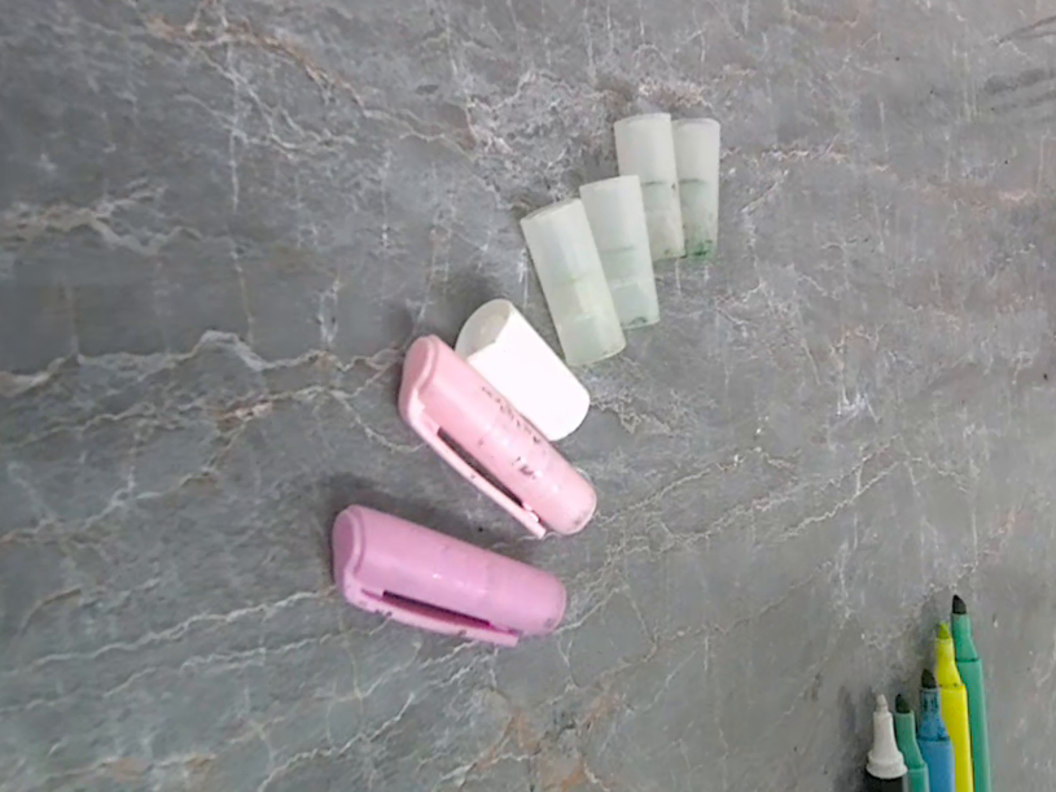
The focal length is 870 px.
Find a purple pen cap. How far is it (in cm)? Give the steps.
Location: (447, 587)
Edges: (427, 628), (459, 541)
Span in pixels = sqrt((459 - 427)^2 + (628 - 541)^2) = 93 px
True span ≈ 1.8 cm
Depth = focal length * true span / span in pixels = 870 * 1.8 / 93 = 16.8 cm
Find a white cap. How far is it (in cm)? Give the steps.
Location: (499, 344)
Edges: (471, 314), (579, 423)
Span in pixels = sqrt((579 - 471)^2 + (423 - 314)^2) = 153 px
True span ≈ 3.4 cm
Depth = focal length * true span / span in pixels = 870 * 3.4 / 153 = 19.3 cm
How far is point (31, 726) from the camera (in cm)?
12.9
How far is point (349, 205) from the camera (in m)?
0.17
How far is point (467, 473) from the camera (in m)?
0.19
